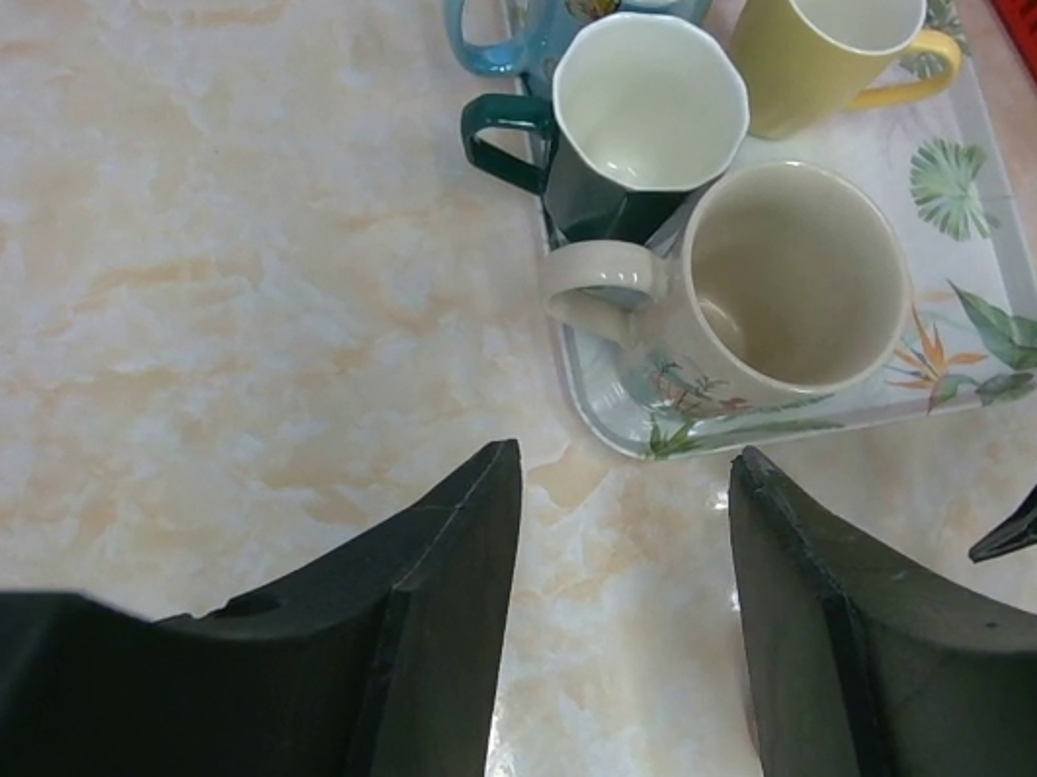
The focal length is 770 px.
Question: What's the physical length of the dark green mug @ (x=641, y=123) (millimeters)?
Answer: Approximately 112 millimeters

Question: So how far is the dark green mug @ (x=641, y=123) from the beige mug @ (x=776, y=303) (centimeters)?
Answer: Approximately 10.6 centimeters

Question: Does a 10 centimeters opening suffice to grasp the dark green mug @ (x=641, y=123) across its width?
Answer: Yep

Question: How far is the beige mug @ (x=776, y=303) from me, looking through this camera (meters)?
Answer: Approximately 0.369 meters

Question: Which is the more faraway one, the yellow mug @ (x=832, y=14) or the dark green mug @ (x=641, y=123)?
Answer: The yellow mug

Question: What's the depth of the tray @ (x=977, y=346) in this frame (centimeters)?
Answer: Approximately 46.7 centimeters

